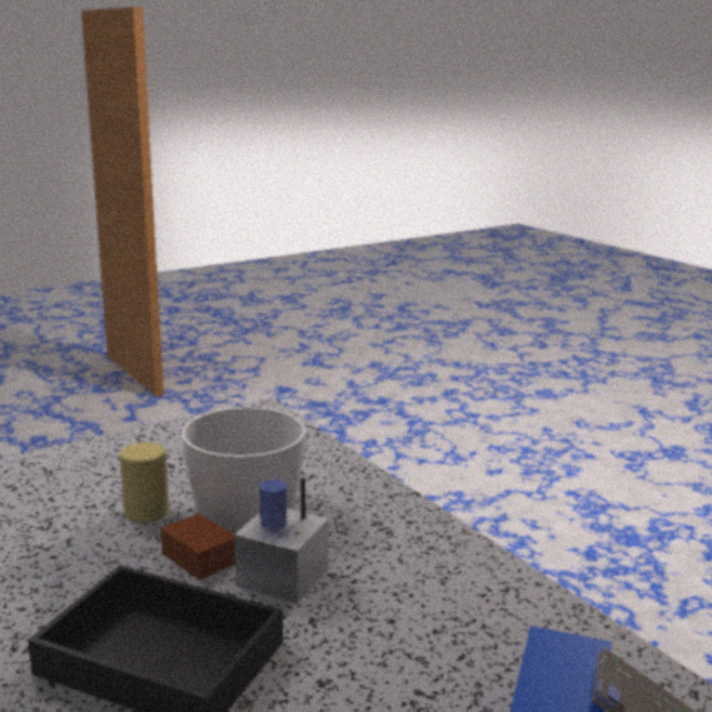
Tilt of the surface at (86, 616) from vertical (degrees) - 1 deg
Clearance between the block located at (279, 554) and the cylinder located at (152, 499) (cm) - 13.4 centimetres
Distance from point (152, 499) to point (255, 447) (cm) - 13.2 centimetres
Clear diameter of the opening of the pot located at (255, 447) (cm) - 12.1 centimetres
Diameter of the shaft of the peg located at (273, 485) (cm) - 2.5 centimetres
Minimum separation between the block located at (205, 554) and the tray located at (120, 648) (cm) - 5.2 centimetres
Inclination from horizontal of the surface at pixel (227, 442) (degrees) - 82 deg
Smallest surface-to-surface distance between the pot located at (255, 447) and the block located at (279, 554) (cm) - 3.1 centimetres
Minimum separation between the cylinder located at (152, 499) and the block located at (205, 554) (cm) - 5.8 centimetres
